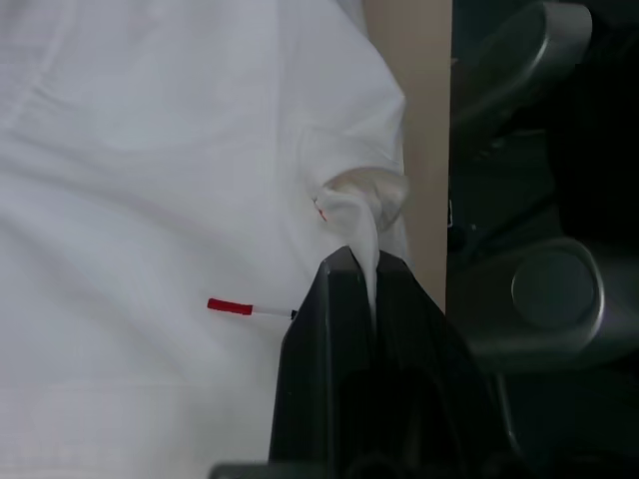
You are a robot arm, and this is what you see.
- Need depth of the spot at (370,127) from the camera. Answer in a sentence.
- The spot at (370,127) is at a depth of 5 inches.
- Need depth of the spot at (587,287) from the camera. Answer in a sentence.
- The spot at (587,287) is at a depth of 11 inches.
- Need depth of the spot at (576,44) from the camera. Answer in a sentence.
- The spot at (576,44) is at a depth of 13 inches.
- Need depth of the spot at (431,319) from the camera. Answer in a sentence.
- The spot at (431,319) is at a depth of 3 inches.
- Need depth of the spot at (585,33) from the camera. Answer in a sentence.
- The spot at (585,33) is at a depth of 13 inches.
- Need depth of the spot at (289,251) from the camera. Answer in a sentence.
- The spot at (289,251) is at a depth of 5 inches.
